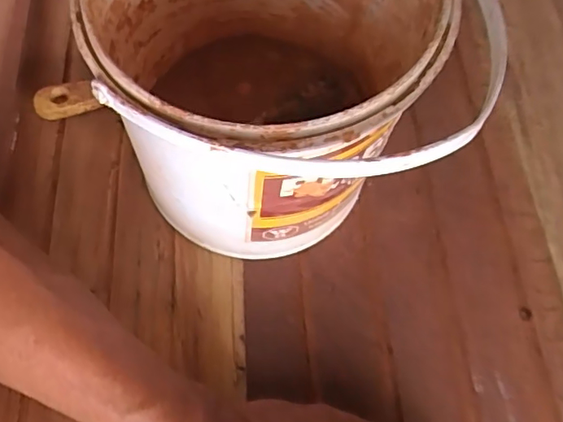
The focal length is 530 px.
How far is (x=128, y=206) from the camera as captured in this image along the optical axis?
39.9 centimetres

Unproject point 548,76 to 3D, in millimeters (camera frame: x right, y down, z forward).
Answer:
(219, -113, 459)

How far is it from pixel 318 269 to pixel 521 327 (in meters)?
0.139

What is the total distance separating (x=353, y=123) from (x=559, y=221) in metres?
0.263

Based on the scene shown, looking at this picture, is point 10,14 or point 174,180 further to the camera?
point 10,14

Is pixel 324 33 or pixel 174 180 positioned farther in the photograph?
pixel 324 33

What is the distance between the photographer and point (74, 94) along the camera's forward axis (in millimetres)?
404

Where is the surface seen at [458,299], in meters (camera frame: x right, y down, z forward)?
(0.121, 0.060, 0.394)

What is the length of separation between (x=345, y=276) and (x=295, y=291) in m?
0.037

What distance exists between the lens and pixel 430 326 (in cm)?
38.5

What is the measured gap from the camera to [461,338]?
38.3 cm

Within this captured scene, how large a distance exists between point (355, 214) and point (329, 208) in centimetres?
7.6

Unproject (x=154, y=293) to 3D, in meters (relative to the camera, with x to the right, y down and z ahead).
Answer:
(-0.092, 0.059, 0.378)

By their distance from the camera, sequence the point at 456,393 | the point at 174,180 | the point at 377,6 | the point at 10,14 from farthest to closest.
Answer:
the point at 10,14
the point at 456,393
the point at 377,6
the point at 174,180

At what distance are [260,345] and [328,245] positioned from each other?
0.086m

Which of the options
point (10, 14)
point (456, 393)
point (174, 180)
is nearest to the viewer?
point (174, 180)

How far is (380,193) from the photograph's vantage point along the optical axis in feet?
1.340

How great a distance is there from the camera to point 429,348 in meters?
0.378

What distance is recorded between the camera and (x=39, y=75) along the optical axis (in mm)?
438

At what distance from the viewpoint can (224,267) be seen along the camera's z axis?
0.387m

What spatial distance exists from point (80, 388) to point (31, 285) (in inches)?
2.38

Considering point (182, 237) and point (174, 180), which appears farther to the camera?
point (182, 237)

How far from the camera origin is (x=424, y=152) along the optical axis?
206 millimetres
